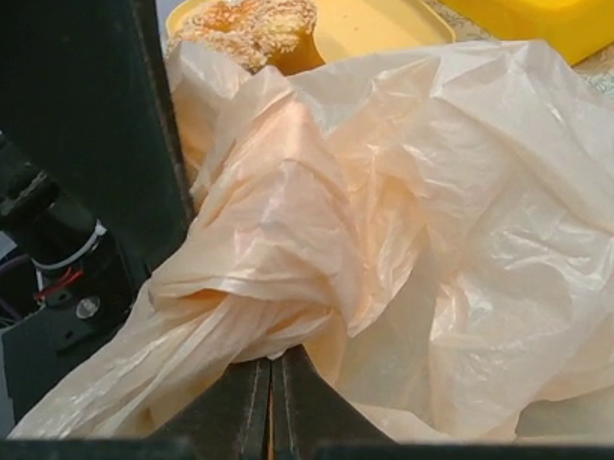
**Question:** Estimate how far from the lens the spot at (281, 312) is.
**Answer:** 11.1 cm

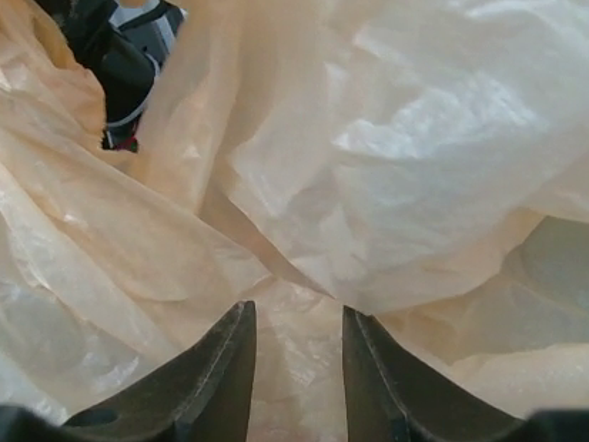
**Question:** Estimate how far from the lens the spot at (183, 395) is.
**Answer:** 8.5 cm

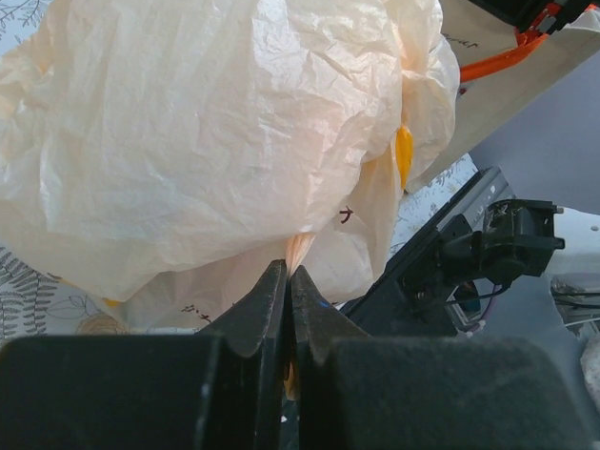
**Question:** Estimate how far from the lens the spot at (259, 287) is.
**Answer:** 11.3 cm

